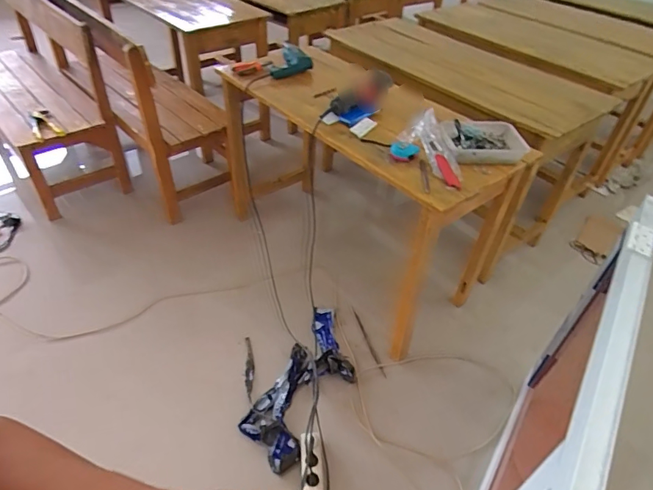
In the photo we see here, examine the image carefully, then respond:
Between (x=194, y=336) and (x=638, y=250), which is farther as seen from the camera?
(x=194, y=336)

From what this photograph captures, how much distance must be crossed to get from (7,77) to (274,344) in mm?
1878

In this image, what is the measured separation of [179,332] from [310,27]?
5.639 feet

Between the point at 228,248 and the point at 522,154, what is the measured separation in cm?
132.0

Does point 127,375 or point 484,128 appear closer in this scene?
point 484,128

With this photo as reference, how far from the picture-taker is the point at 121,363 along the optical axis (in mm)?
1514

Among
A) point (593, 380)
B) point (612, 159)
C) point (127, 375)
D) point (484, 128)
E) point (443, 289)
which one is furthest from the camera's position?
point (612, 159)

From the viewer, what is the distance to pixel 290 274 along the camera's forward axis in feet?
6.077

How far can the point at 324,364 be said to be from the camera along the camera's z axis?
1501 mm

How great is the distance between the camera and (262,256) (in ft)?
6.516

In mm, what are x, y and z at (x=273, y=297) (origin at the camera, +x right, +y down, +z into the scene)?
(-212, 207, 1770)

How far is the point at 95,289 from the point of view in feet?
5.885

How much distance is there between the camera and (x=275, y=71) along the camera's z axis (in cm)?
162.5

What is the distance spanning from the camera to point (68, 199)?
2.070 meters

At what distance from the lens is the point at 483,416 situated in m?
1.557

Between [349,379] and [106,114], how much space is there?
1.475 metres

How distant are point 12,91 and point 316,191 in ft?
4.909

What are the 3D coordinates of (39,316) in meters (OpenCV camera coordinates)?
(-1.051, 0.263, 1.633)

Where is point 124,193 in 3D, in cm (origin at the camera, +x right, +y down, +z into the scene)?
(-97.4, -24.9, 215.2)

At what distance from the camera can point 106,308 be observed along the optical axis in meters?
1.713

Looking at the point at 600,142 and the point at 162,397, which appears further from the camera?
the point at 600,142

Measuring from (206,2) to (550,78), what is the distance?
1712 millimetres

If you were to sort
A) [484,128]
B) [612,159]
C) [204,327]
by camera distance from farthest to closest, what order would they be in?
[612,159], [204,327], [484,128]
